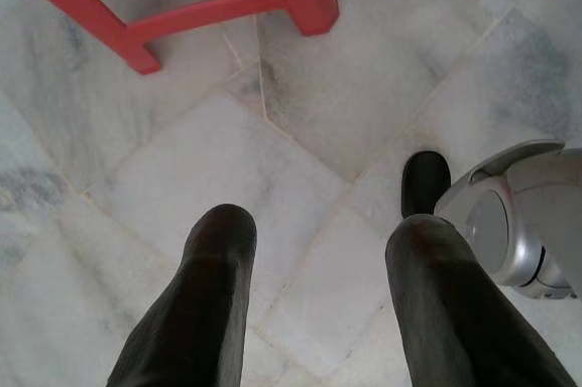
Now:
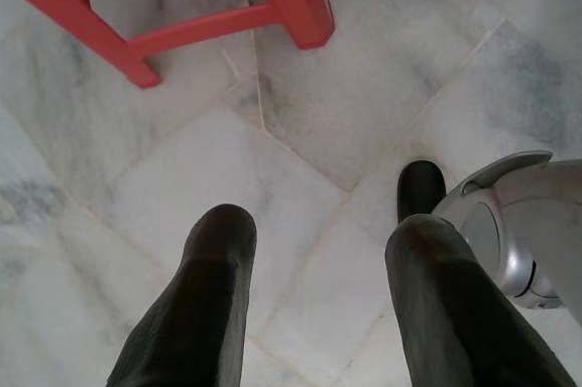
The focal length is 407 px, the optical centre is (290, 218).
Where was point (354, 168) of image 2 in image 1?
[357, 158]
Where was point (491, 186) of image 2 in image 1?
[501, 174]
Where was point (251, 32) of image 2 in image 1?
[254, 18]
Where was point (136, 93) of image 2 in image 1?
[136, 79]
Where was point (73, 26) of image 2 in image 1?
[71, 8]
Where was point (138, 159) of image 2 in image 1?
[138, 147]
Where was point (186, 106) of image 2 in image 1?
[186, 93]
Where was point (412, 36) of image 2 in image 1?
[417, 24]
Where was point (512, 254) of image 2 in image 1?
[521, 242]
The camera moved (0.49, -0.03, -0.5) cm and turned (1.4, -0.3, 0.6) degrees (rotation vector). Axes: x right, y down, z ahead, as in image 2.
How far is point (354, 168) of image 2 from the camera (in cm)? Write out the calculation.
Match in image 1: (357, 158)
Lens distortion: small
Corrected for the turn = (357, 158) rotated by (-1.4, 0.3, -0.6) degrees = (358, 167)
Parallax in x = 358 - 354 = 4 px, too small to triangulate
Depth by eye ≈ 63.1 cm
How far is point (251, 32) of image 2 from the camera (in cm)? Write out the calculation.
Match in image 1: (254, 18)
Lens distortion: small
Corrected for the turn = (254, 18) rotated by (-1.4, 0.3, -0.6) degrees = (255, 31)
Parallax in x = 255 - 251 = 4 px, too small to triangulate
Depth by eye ≈ 63.4 cm
